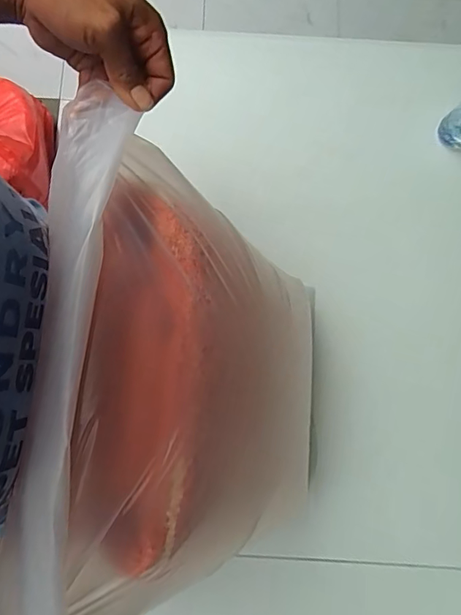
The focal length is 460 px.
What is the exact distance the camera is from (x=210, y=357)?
36.8 cm

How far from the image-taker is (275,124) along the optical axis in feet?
2.76

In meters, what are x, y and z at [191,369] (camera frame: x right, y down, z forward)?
(-0.033, 0.044, 0.355)

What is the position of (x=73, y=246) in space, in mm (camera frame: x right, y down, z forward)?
(-107, -43, 296)

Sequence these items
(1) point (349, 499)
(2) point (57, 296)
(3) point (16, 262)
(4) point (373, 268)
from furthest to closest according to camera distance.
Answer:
(4) point (373, 268) → (1) point (349, 499) → (2) point (57, 296) → (3) point (16, 262)

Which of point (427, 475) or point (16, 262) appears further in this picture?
point (427, 475)

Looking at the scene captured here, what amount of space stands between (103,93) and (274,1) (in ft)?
5.90

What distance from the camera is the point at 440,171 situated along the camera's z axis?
2.879 ft

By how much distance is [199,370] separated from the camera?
1.180 ft

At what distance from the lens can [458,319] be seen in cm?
91.9

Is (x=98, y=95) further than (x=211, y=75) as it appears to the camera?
No

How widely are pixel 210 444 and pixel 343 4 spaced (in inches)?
77.92

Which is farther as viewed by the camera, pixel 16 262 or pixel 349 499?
pixel 349 499

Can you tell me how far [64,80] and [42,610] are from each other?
1.69m

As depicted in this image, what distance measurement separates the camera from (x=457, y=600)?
2.588ft

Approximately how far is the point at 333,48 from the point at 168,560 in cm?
87.4

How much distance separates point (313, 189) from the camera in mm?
853

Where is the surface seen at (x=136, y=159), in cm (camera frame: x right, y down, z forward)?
(-8.3, -13.1, 38.0)

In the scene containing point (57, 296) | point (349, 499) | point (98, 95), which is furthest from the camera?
point (349, 499)

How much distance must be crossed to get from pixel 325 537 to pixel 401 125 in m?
0.69

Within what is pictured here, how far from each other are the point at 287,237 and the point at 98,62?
0.56 metres

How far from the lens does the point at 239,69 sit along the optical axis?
839 mm

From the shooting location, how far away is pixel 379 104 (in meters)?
0.83
